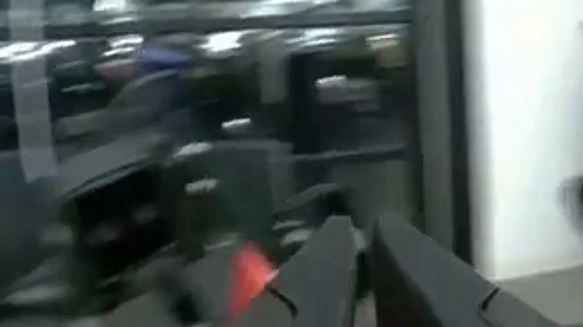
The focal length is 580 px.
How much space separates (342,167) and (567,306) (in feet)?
4.682

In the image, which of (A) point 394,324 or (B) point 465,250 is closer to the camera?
(A) point 394,324

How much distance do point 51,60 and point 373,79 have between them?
1787 millimetres

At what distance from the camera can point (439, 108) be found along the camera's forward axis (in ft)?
10.646

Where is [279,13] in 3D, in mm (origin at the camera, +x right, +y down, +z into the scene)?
(-64, -861, 3310)

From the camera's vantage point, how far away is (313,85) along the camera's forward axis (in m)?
3.387

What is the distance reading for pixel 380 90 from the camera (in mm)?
3423

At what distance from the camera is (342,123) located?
344.0 centimetres

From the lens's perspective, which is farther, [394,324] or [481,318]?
[394,324]

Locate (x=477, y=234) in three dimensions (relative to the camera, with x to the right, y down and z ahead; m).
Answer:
(0.992, 0.376, 3.079)

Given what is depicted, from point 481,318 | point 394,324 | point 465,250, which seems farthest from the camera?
point 465,250

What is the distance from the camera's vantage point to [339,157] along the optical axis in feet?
11.330

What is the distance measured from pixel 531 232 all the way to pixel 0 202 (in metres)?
2.534

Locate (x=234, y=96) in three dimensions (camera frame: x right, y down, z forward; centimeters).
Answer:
(-31.7, -38.4, 331.0)

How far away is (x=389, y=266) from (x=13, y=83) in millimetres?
3337

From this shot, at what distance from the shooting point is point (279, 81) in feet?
10.995

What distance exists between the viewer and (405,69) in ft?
11.174

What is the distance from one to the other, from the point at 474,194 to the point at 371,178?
62.4cm

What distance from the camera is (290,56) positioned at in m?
3.346

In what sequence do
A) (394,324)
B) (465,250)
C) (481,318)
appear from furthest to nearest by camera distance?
1. (465,250)
2. (394,324)
3. (481,318)

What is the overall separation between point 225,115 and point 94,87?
0.722m

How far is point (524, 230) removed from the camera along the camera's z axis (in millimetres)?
3035
